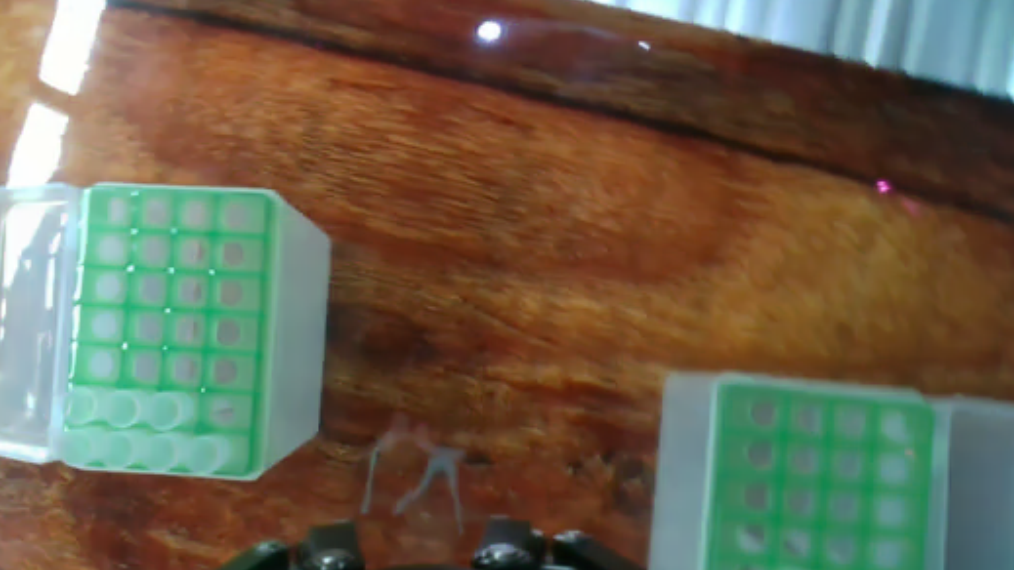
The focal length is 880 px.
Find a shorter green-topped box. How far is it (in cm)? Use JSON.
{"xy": [147, 364], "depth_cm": 37.7}
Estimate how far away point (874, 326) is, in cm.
49.5
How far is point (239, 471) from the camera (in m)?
0.370
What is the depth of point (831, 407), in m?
0.363
